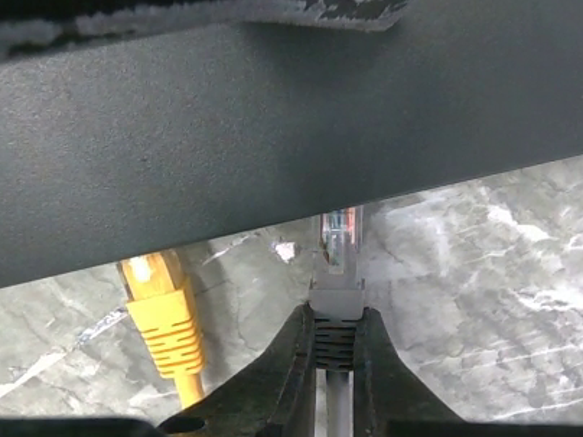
The camera sees the yellow plug located at (x=165, y=316) at a depth of 0.134 meters.
The surface at (x=419, y=95) and the surface at (x=312, y=82) sit about 0.020 meters from each other.
Seen from the camera, the surface at (x=419, y=95) lies at a depth of 0.108 meters.
The distance between the lens and the surface at (x=507, y=169) is 0.113 meters.
The camera depth at the surface at (x=312, y=82) is 0.107 meters.
In this image, the depth of the surface at (x=505, y=261) is roughly 0.146 meters.
Looking through the camera, the surface at (x=286, y=33) is about 0.104 meters away.
The camera's distance to the surface at (x=68, y=101) comes out to 0.109 meters.
